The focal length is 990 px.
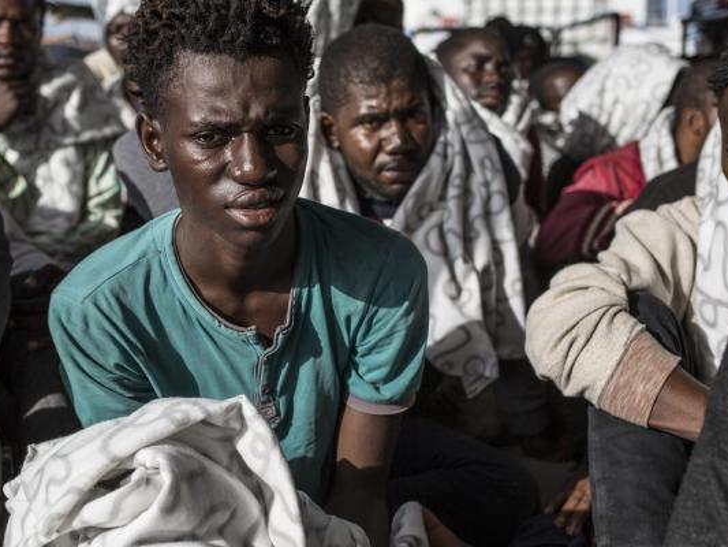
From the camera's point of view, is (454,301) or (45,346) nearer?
(45,346)

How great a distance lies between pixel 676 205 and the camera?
2429 millimetres

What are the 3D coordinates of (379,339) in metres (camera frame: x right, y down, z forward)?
(0.03, 0.13, 1.95)

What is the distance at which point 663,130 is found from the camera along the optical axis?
3.90 meters

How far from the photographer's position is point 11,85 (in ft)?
11.6

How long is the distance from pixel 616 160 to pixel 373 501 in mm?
2315

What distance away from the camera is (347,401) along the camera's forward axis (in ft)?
6.62

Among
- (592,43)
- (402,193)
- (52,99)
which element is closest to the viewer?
(402,193)

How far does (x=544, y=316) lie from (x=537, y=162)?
251cm

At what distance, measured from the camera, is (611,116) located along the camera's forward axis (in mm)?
5435

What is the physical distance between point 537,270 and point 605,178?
467 millimetres

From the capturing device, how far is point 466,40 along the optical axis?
4.89m

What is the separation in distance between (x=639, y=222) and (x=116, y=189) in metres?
1.95

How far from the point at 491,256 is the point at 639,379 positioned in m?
1.24

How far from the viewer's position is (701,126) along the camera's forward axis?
3.78m

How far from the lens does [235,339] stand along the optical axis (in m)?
1.86

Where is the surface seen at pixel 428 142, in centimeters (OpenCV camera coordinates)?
(20, -40, 303)

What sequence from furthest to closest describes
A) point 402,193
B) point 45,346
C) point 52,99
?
point 52,99 > point 402,193 > point 45,346

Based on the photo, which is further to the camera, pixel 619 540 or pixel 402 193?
pixel 402 193

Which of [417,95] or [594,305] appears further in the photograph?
[417,95]

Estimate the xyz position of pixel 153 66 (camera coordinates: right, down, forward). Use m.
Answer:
(-0.38, -0.37, 1.74)

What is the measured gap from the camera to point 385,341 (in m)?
1.95

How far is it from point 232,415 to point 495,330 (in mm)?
1687
